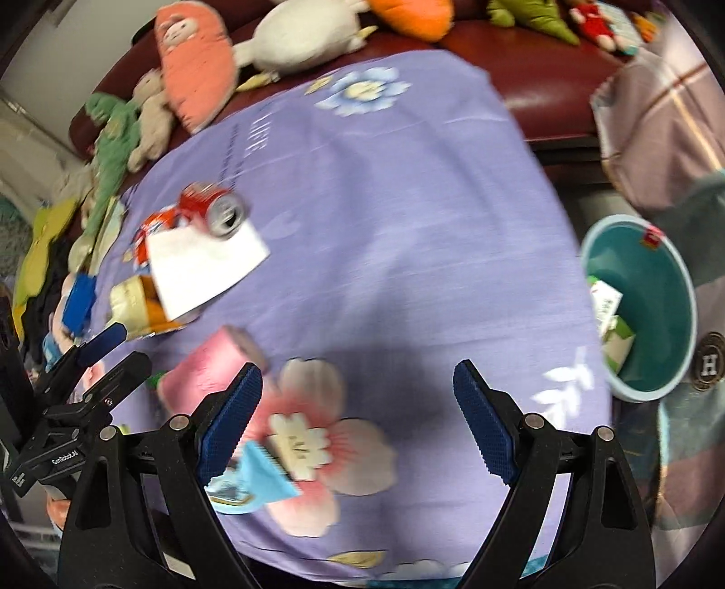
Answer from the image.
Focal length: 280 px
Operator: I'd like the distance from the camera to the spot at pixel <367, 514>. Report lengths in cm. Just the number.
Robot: 17.2
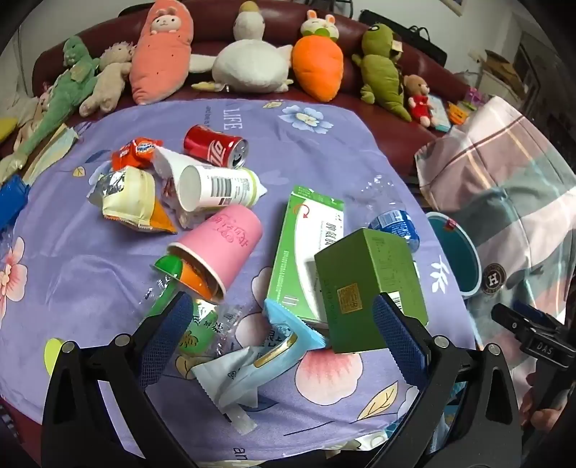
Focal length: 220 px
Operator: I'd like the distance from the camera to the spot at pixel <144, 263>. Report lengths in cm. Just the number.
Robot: 22.1
